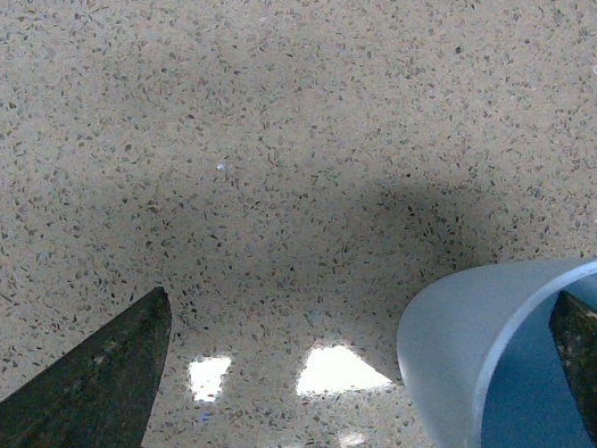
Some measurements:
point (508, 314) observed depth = 9.0 cm
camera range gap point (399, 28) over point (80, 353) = 12.8 cm
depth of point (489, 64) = 20.8 cm
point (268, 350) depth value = 19.2 cm
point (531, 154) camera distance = 20.6 cm
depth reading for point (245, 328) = 19.2 cm
